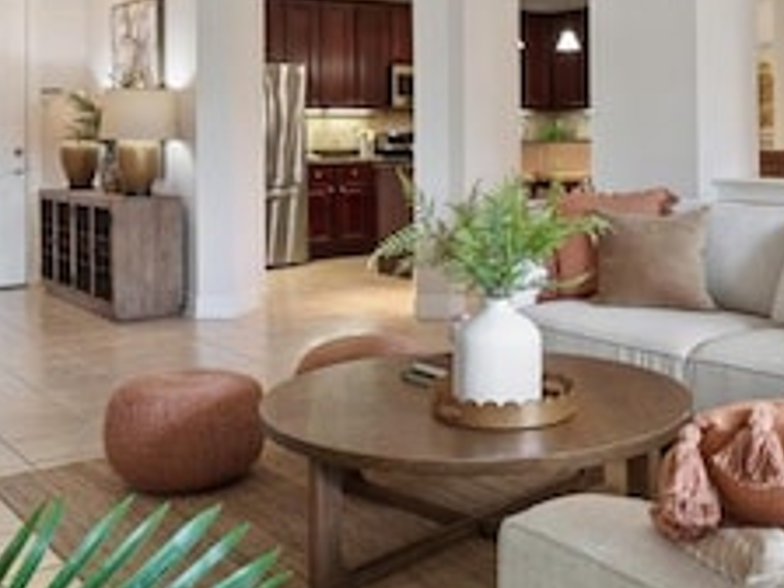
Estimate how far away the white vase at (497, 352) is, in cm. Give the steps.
Opposite edges: (497, 298), (497, 406)
Real span ≈ 25.8 cm
Span in the image = 406 - 298 = 108 px
Focal length ≈ 1070 px
Depth = focal length × real span / span in the image = 1070 × 25.8 / 108 = 255.6 cm
